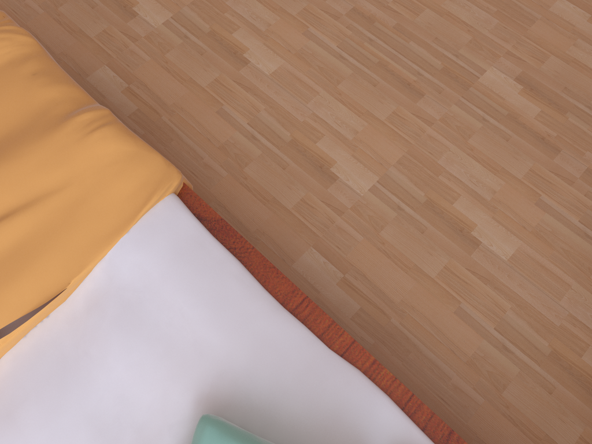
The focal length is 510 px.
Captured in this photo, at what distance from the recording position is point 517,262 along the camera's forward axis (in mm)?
1242

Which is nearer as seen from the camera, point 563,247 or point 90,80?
point 563,247

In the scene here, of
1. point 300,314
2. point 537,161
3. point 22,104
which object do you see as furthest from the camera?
point 537,161

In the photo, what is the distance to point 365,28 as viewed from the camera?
5.03ft

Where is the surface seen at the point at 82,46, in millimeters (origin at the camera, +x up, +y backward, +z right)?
(516, -1507, -626)

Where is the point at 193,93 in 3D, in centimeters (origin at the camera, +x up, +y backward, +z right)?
(36, -144, -29)

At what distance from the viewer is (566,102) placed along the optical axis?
56.2 inches

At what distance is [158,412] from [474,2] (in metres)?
1.46

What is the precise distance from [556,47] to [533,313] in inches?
32.1

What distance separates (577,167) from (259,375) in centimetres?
102

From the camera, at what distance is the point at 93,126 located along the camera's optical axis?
99 cm

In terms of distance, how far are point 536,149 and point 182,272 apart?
3.29ft

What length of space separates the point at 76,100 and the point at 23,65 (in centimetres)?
15

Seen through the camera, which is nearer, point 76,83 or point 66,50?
point 76,83

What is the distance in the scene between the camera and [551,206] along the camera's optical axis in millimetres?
1301

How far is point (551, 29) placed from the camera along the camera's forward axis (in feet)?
5.03

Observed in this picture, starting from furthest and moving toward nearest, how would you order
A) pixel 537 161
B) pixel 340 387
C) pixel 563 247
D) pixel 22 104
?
pixel 537 161 > pixel 563 247 > pixel 22 104 > pixel 340 387

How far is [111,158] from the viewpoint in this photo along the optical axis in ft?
3.17

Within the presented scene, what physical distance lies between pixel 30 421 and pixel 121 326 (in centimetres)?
19

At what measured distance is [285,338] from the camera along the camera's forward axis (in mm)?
869

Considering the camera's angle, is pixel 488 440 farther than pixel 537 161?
No

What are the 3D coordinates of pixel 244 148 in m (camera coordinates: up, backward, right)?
(0.20, -1.37, -0.14)

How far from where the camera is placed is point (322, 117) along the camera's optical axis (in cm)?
141
